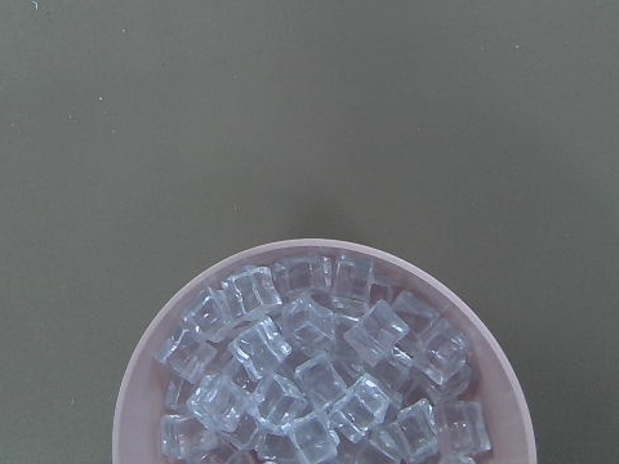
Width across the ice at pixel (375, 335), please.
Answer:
28 millimetres
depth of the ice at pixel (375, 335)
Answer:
313 millimetres
